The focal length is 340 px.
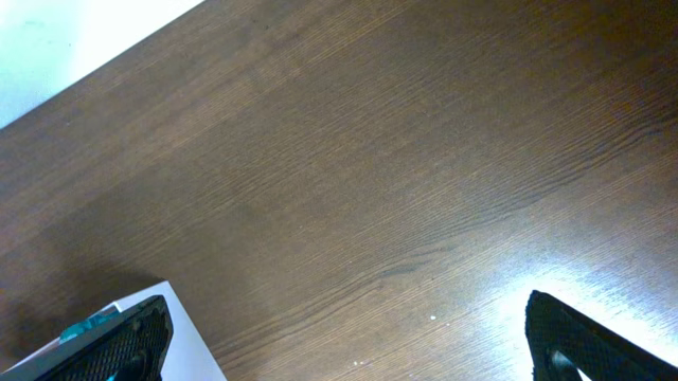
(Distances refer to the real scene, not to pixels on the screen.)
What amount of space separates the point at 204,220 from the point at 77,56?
0.829ft

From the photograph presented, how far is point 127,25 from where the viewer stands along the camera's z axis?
41.2cm

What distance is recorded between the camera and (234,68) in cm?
42.9

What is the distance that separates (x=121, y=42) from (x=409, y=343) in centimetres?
51.2

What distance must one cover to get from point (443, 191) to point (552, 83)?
0.585 ft

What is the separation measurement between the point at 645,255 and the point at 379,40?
0.391 m

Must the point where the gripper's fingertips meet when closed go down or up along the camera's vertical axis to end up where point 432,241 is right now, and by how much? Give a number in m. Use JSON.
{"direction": "down", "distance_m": 0.027}

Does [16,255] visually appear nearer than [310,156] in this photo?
No

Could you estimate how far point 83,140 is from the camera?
17.44 inches

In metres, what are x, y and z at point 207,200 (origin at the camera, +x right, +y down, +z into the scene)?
(-0.160, 0.014, 0.426)

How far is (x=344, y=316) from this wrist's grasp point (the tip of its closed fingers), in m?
0.334

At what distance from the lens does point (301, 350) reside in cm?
41.1

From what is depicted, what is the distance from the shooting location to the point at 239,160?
0.424 metres

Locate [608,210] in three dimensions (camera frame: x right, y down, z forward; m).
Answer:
(0.310, 0.024, 0.387)

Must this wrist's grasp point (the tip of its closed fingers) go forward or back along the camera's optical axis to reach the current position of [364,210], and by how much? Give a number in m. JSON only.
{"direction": "forward", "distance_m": 0.315}

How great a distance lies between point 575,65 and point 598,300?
0.271 metres

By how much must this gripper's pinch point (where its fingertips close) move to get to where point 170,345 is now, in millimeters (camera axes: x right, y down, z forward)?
(-42, 5, -8)

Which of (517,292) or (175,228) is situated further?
(175,228)

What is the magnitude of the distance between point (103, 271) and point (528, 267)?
52.0 cm

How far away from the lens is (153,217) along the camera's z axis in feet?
1.416

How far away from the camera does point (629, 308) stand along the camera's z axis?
382 mm

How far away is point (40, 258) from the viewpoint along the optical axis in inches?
17.44

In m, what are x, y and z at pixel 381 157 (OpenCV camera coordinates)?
(0.055, -0.038, 0.410)

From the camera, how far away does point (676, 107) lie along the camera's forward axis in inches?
15.15
